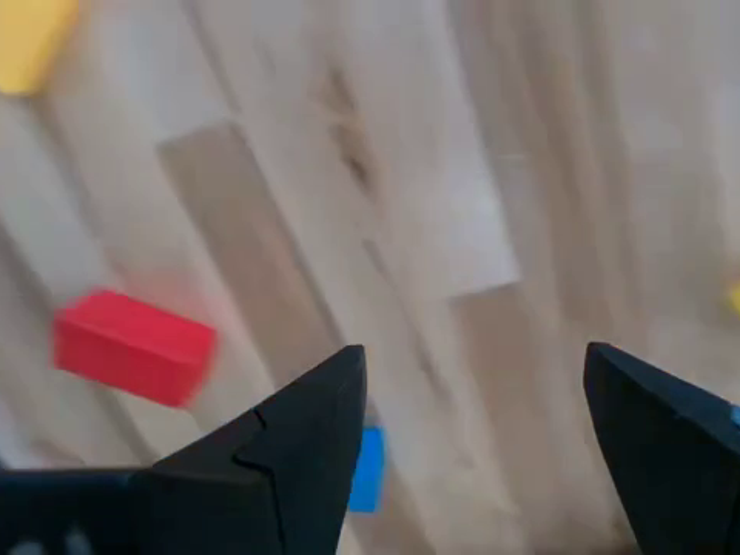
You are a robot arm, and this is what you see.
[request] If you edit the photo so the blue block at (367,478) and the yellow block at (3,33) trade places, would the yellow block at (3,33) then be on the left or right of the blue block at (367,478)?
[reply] right
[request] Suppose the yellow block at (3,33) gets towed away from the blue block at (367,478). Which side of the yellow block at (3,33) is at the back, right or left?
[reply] right
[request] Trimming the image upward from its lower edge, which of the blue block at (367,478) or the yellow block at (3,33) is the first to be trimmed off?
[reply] the blue block
